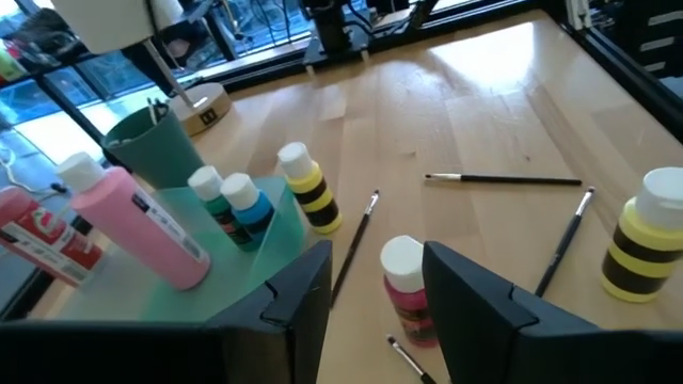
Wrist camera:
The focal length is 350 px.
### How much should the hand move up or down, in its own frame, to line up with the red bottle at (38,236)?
down 0.103 meters

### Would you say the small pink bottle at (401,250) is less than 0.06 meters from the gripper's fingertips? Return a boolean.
false

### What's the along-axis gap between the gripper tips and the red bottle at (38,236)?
0.216 meters

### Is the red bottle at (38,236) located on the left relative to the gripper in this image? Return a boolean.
true

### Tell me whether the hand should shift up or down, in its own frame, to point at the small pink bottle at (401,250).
down

